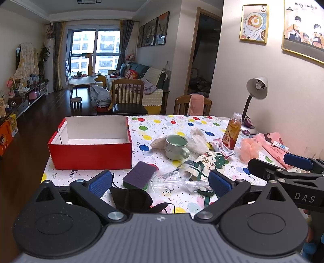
Prompt: Tell me how far it is between pixel (148, 146) and the empty red box at (91, 156). Report lengths in inches.
Response: 10.3 inches

Prompt: Tell me how far it is between the purple sponge at (140, 175) and the black cloth at (130, 197). Report lengths in inches.
Response: 3.5 inches

Prompt: Tell me how far it is between the pink bath pouf at (250, 151) and the green mug at (176, 146). Report lengths in inches.
Response: 13.7 inches

Prompt: Tell me how far it is between the Christmas-print cloth at (210, 160) and pixel (207, 91). Report lengths in inches.
Response: 137.5 inches

Prompt: Tell me how far it is between pixel (69, 70) and pixel (99, 29). Report lengths in inches.
Response: 68.1 inches

